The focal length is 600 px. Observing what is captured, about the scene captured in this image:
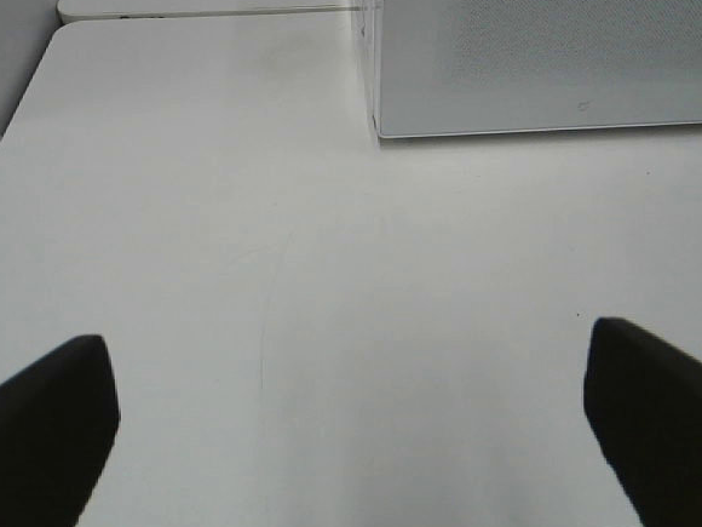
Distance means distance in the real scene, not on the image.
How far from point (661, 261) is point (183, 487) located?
0.37 m

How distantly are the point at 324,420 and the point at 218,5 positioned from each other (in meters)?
0.54

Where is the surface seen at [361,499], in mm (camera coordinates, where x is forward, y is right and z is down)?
(348, 6, 134)

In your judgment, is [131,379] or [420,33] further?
[420,33]

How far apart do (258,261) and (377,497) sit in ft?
0.64

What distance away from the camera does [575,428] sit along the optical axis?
1.219 feet

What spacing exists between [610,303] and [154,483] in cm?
32.1

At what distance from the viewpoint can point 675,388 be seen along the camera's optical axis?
0.309 ft

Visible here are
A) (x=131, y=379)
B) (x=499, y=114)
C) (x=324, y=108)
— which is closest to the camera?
(x=131, y=379)

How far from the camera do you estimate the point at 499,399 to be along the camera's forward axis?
0.38m

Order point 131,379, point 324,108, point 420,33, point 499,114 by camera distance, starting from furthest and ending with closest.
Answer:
1. point 324,108
2. point 499,114
3. point 420,33
4. point 131,379

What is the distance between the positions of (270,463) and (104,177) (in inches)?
11.83

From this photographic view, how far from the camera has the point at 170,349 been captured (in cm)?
41.1

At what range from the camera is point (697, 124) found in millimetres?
543

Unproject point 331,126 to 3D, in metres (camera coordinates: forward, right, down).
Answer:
(0.557, -0.019, -0.129)

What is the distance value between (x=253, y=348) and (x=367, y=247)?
118mm

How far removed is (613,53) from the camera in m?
0.47

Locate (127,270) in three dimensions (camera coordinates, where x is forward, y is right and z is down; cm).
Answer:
(45.5, -16.9, 0.5)

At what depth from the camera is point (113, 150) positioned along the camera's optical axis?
1.779ft

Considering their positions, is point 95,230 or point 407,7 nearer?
point 407,7

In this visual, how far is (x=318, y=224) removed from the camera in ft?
1.57

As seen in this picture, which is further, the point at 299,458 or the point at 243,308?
the point at 243,308

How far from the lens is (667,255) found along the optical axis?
45.2 centimetres
